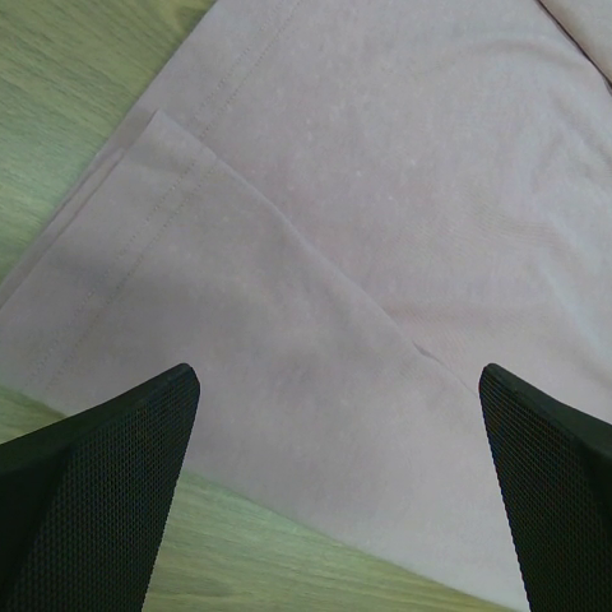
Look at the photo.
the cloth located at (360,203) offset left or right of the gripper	Right: 0.3in
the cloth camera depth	9.2in
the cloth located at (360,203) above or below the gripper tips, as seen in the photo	Above
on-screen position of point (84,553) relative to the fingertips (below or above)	Below
